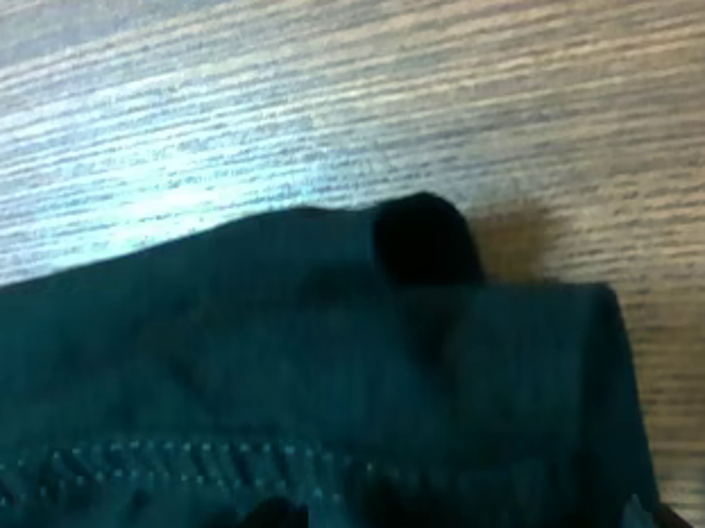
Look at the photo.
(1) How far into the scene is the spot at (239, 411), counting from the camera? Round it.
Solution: 14 centimetres.
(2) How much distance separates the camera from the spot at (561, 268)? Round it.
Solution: 12 centimetres.
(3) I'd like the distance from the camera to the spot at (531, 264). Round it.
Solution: 13 centimetres.
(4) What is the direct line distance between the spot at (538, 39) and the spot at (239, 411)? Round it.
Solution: 9 centimetres.
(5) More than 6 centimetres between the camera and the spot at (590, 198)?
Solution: Yes.
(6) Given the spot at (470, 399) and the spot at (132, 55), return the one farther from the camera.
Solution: The spot at (132, 55).
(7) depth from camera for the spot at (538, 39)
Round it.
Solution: 13 centimetres.
